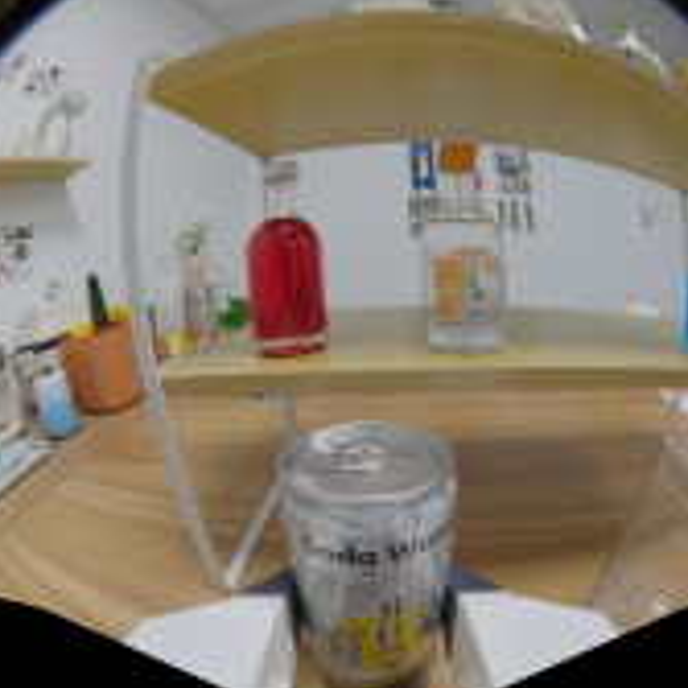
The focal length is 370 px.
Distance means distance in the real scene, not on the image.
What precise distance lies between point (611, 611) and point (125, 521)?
376mm

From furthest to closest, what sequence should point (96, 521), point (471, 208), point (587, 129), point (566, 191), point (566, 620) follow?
point (566, 191), point (96, 521), point (587, 129), point (471, 208), point (566, 620)

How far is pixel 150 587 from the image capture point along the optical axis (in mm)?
192

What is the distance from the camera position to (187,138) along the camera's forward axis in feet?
4.274

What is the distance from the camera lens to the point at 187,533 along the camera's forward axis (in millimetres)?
258

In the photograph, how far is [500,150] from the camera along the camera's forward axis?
1.658 m

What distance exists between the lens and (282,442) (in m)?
0.419

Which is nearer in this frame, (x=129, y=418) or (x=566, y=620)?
(x=566, y=620)

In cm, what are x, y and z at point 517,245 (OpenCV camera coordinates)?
(93.3, -57.1, 176.9)

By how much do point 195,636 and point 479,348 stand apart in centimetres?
15.0

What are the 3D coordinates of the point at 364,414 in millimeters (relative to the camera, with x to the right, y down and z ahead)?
(28, 96, 488)

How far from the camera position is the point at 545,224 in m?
1.709

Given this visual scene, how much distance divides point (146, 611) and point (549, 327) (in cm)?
34.2

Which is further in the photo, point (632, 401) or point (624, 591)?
point (632, 401)

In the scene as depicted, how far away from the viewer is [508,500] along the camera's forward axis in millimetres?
271

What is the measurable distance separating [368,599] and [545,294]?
2085mm

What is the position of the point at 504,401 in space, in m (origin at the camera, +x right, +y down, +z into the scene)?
(0.235, 0.080, 0.486)

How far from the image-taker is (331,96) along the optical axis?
19.1 cm

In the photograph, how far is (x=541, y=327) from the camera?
0.215 meters

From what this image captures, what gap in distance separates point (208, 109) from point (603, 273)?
2225mm

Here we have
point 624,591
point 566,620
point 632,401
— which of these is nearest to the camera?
point 566,620

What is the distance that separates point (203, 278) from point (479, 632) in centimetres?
145.4
